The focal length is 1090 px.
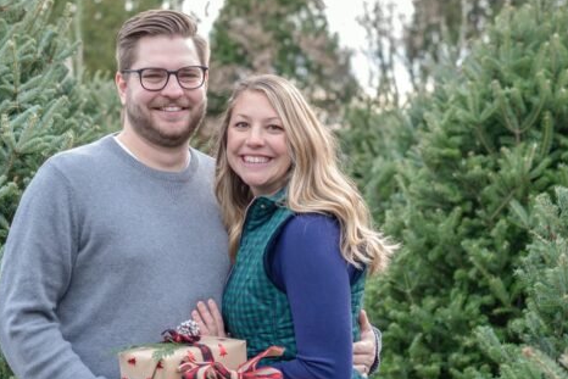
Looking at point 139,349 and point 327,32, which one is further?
point 327,32

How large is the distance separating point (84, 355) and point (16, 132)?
1.37 metres

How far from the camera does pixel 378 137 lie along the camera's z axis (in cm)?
1315

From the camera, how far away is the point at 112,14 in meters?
27.5

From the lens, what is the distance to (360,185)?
1044 cm

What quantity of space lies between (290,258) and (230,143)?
1.45 feet

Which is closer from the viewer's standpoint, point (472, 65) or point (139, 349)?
point (139, 349)

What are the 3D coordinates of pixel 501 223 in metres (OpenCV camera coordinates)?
(0.97, 0.15, 4.94)

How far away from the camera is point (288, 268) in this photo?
9.85 ft

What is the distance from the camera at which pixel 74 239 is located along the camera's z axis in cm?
306

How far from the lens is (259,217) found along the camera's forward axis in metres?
3.19

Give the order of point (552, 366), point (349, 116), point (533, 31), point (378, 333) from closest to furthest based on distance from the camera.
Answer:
point (552, 366) < point (378, 333) < point (533, 31) < point (349, 116)

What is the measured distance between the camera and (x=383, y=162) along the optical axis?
9.36 meters

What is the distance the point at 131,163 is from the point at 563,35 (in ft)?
11.0

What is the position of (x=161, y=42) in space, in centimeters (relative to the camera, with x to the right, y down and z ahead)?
(-36, -43, 320)

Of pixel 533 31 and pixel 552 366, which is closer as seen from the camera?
pixel 552 366

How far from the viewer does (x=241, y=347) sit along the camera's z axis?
290 cm

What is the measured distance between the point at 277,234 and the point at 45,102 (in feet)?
5.85

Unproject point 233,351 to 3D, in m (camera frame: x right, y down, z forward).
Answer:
(-0.13, 0.43, 2.85)

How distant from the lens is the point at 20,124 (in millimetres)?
4136

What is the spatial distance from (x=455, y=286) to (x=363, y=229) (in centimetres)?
200

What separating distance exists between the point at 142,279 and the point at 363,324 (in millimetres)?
872

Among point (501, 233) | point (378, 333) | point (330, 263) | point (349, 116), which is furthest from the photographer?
point (349, 116)
